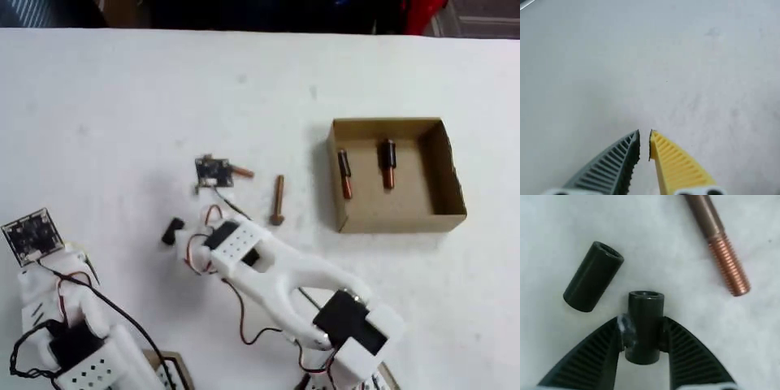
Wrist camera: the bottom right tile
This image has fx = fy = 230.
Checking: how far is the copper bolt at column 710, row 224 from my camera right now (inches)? The copper bolt at column 710, row 224 sits about 4.2 inches away.
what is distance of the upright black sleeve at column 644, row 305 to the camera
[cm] 11.2 centimetres.
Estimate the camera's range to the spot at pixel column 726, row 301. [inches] 4.4 inches, roughly.
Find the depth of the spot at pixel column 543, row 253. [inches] I'd estimate 5.3 inches.
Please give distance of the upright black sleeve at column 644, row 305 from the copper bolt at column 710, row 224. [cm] About 4.9 centimetres apart.
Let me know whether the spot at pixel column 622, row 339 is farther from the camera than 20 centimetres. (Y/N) N
